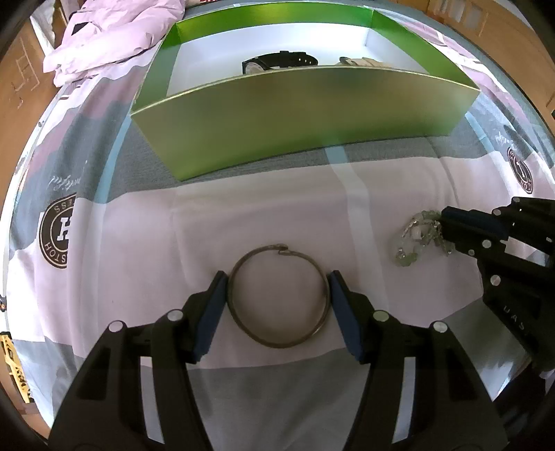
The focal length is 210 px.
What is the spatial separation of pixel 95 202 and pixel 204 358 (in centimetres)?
16.0

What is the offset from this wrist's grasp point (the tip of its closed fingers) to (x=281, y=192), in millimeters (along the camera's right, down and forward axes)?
(3, -53, 11)

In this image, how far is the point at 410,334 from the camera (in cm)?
6.4

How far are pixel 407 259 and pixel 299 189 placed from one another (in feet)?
0.288

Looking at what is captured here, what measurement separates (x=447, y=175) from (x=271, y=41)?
263 millimetres

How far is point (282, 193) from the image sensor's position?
14.1 centimetres

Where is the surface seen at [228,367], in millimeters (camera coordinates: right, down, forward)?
(-29, 87, 102)

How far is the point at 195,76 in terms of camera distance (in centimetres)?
19.9

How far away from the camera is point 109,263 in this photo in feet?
0.407

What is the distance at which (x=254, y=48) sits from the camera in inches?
8.43

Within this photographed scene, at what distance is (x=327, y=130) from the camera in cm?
13.6

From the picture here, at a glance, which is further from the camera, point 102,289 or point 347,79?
point 102,289

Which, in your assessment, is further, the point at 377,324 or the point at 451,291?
the point at 451,291

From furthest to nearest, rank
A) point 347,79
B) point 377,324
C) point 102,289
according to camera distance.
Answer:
point 102,289
point 347,79
point 377,324

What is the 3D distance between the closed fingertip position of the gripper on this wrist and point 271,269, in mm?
10

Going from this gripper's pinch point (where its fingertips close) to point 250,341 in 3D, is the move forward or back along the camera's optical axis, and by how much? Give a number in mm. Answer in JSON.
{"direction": "back", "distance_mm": 22}

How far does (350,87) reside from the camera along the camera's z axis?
101 millimetres

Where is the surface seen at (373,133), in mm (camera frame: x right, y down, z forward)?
(76, -69, 147)

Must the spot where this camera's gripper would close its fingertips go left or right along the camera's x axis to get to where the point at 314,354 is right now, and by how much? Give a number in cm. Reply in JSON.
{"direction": "right", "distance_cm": 2.2}

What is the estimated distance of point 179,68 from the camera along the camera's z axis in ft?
0.577

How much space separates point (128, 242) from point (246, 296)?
98 mm

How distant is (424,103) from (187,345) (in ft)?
0.675

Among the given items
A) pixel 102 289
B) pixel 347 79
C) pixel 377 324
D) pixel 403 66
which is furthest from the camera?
pixel 403 66

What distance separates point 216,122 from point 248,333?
4.74 inches

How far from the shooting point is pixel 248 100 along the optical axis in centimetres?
9.8

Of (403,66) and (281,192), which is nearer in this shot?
(281,192)

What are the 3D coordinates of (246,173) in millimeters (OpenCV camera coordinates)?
(-22, -34, 147)
